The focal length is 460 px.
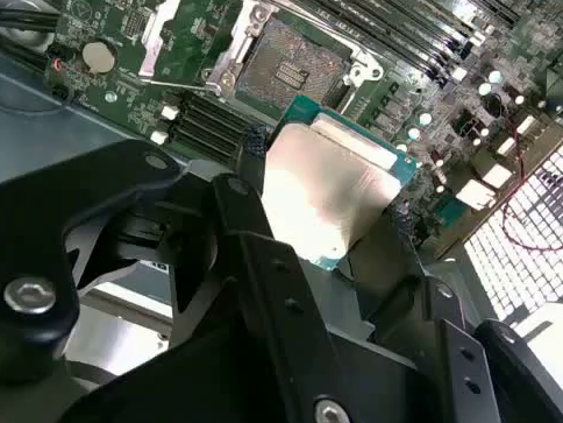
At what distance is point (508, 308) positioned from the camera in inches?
10.58

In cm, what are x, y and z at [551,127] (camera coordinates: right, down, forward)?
(17.6, -5.4, 29.8)

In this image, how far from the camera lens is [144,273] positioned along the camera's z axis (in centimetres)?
23.3

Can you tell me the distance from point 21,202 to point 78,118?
0.26 m

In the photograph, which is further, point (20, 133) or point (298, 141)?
point (20, 133)

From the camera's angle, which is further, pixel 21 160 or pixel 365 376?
pixel 21 160

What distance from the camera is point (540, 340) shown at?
0.806 feet

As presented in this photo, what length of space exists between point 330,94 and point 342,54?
2.7 centimetres

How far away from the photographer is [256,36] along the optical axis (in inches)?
11.34

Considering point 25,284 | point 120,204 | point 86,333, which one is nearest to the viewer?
point 25,284

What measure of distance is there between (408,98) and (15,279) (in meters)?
0.29

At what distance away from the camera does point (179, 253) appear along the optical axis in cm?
10.9

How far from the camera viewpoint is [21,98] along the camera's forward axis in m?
0.29

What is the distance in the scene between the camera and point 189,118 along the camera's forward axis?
0.32 meters

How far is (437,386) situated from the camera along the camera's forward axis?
3.18 inches

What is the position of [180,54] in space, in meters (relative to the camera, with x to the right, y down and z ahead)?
(-0.065, -0.101, 0.298)

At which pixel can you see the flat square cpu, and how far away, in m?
[333, 187], 0.147 m

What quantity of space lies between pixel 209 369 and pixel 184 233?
45 mm
